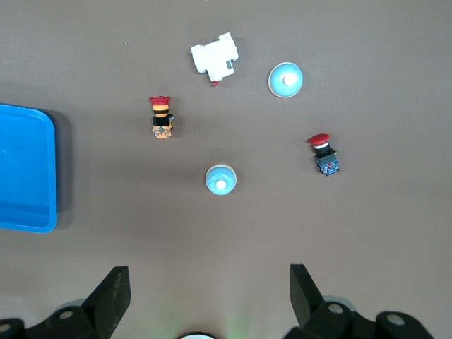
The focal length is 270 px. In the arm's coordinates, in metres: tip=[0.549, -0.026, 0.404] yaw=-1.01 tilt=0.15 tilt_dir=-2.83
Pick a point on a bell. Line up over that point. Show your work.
Bell: at (286, 81)
Where the gripper would land: (227, 147)
Error right in the picture ~ 0.105 m
Error up in the picture ~ 0.125 m
Picture right, in the arm's axes = (cos(yaw), sin(yaw)) = (cos(-1.01), sin(-1.01)) = (0.532, -0.847)
Picture up, in the arm's axes = (-sin(yaw), cos(yaw)) = (0.847, 0.532)
Move = error right * picture right + error up * picture up = 0.105 * (0.532, -0.847) + 0.125 * (0.847, 0.532) = (0.162, -0.022) m
Goal = tip + move = (0.549, -0.026) + (0.162, -0.022) = (0.711, -0.048) m
Distance to move = sqrt(0.162**2 + (-0.022)**2) = 0.163 m
Lined up already (within 0.02 m)? 0.163 >= 0.02, so no
